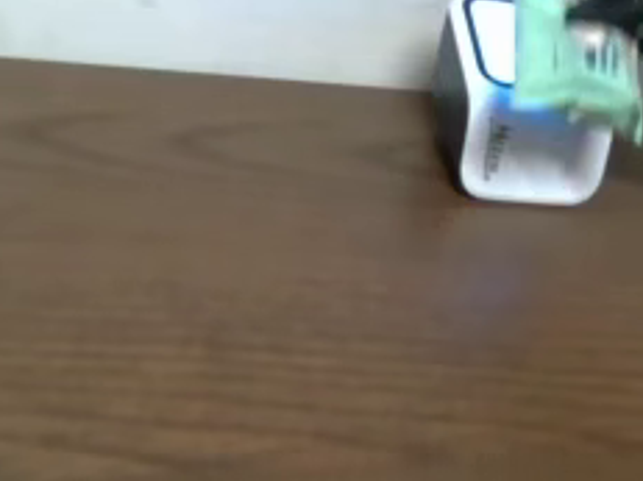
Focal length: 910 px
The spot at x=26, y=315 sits 15 inches from the camera.
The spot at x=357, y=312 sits 16 inches from the camera.
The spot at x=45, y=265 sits 16 inches from the camera.
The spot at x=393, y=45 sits 24 inches from the camera.
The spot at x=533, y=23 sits 19 inches from the camera.
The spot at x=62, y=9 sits 23 inches from the camera.
